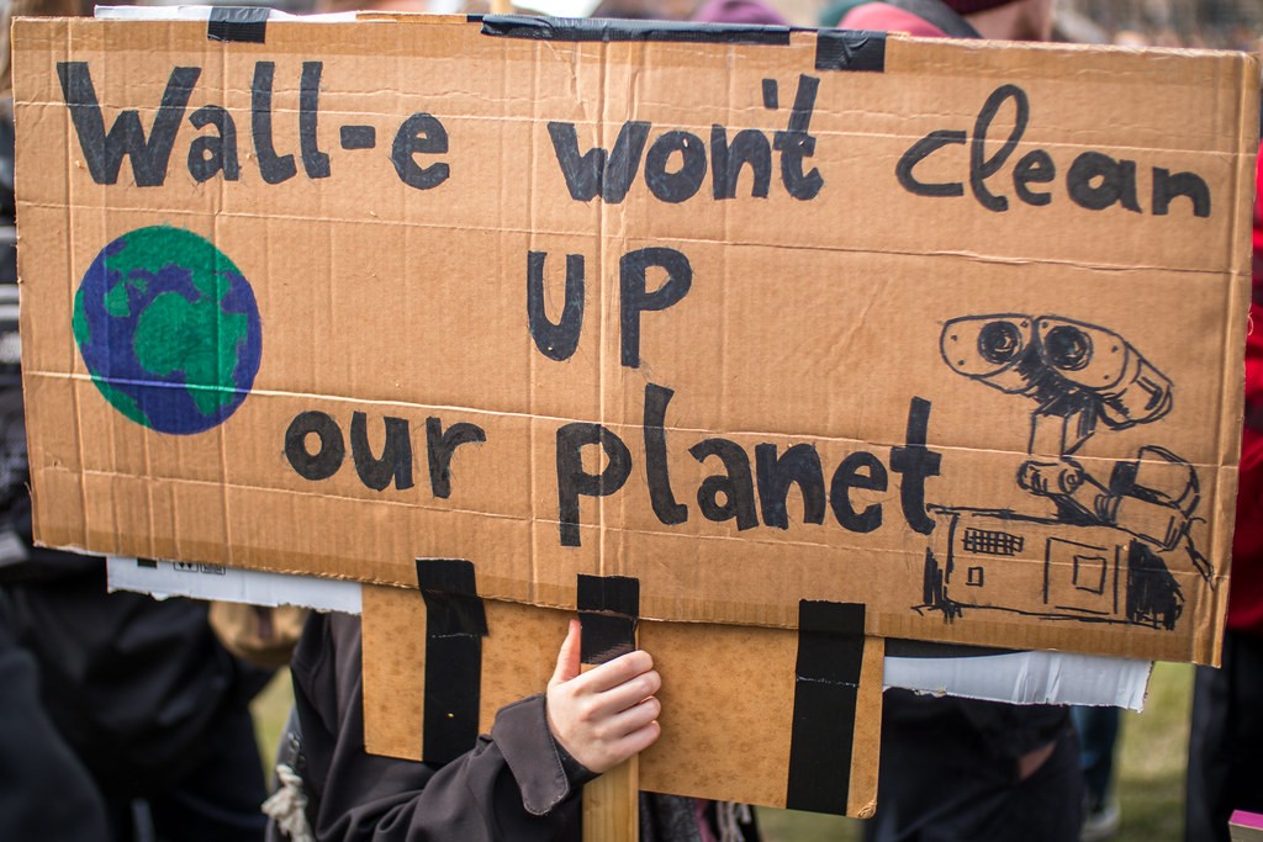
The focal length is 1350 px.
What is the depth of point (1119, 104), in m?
0.808
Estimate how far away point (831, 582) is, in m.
0.872
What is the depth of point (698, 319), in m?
0.859
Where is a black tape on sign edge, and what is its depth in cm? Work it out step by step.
Position in the image: (628, 31)
Opposite edges: (469, 17), (787, 36)
Apparent span = √((787 − 469)² + (36 − 17)²) = 319 px
Actual span ≈ 20.0 cm
Distance = focal length × actual span / apparent span = 1350 × 20.0 / 319 = 84.6 cm
